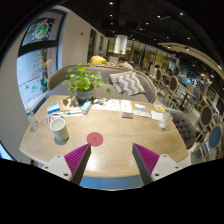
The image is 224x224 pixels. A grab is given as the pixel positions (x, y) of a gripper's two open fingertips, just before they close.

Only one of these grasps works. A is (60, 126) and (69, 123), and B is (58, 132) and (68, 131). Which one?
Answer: A

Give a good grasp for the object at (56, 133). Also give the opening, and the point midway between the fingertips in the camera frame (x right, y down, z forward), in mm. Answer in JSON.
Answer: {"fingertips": [[52, 133], [67, 128]], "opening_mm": 90, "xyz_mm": [-254, 93, 362]}

